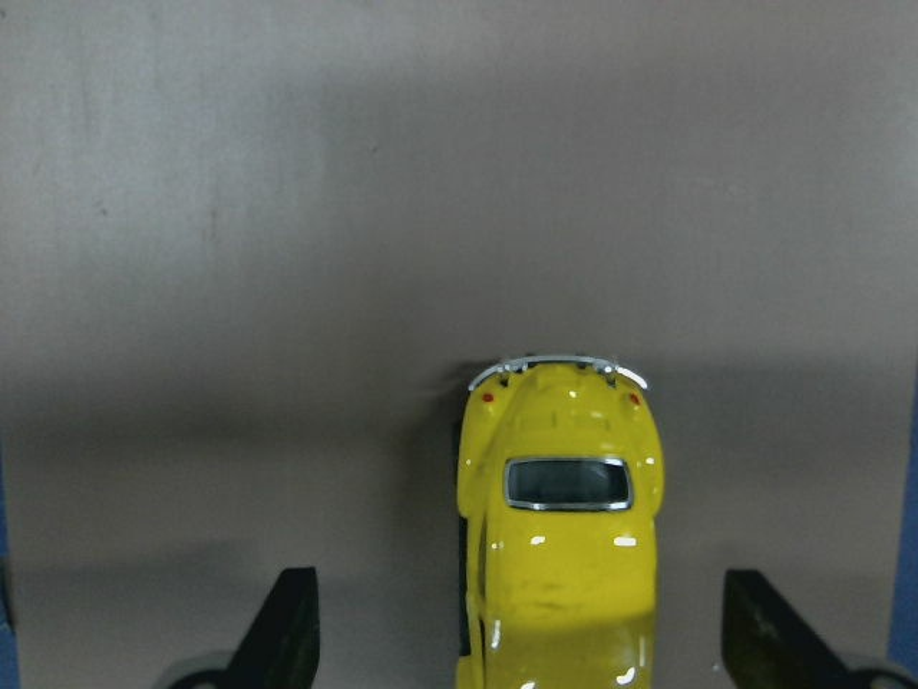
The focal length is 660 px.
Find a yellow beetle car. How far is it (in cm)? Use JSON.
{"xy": [560, 472], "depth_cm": 13.1}
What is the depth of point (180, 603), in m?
0.176
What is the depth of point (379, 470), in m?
0.170
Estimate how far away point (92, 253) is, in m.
0.164
